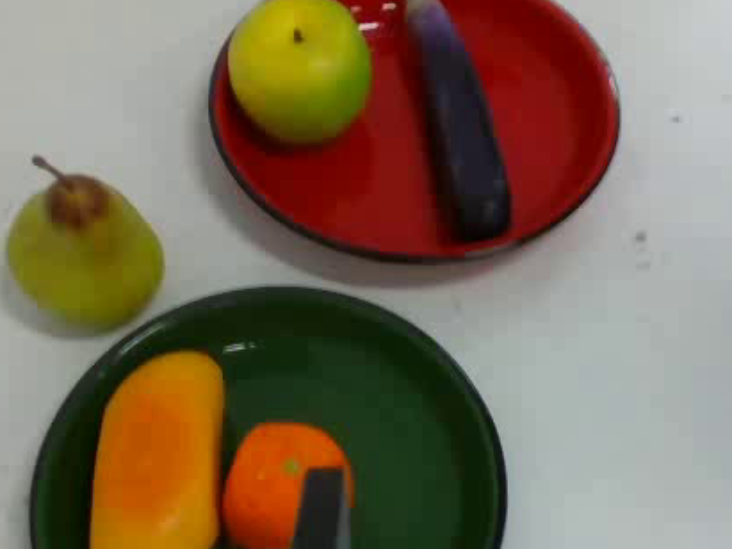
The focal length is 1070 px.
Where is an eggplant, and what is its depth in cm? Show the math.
Location: (465, 143)
Edges: (427, 114), (484, 99)
Apparent span = √((484 − 427)² + (114 − 99)²) = 59 px
Real span ≈ 3.4 cm
Depth = focal length × real span ÷ apparent span = 1070 × 3.4 ÷ 59 = 61.7 cm
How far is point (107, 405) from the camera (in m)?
0.515
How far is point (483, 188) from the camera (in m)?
0.582
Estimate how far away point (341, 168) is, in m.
0.641
